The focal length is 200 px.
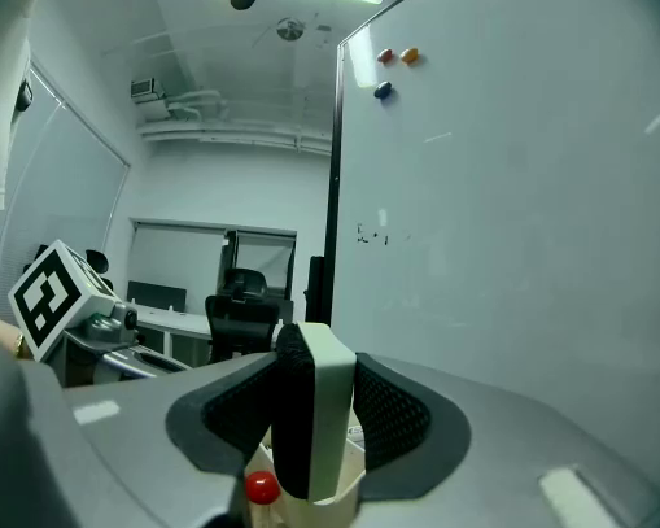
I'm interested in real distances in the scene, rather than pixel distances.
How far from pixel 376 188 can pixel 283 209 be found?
213.8 centimetres

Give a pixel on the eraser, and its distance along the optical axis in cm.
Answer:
[314,410], 8.6 cm

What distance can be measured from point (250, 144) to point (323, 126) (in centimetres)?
98.0

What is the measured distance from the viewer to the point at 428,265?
162 millimetres

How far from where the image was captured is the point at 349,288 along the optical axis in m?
0.229

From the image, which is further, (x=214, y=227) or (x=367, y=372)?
(x=214, y=227)

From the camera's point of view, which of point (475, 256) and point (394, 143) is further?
point (394, 143)

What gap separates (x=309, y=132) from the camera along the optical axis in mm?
1944

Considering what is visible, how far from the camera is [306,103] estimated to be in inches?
80.47

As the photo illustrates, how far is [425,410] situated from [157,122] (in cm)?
328.9

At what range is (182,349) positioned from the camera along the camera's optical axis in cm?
161.8

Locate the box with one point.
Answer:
[344, 507]

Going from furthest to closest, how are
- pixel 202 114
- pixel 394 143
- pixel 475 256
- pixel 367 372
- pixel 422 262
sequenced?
pixel 202 114, pixel 394 143, pixel 422 262, pixel 475 256, pixel 367 372

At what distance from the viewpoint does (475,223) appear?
0.445 feet

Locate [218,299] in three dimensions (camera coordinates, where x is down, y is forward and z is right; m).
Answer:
(0.237, 1.189, -0.746)

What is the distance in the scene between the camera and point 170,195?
1.933 metres

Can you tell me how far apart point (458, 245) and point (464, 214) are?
0.027 m

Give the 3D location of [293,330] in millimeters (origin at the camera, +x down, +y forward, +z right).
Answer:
(40, 113, -22)

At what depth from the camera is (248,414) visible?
0.070 meters
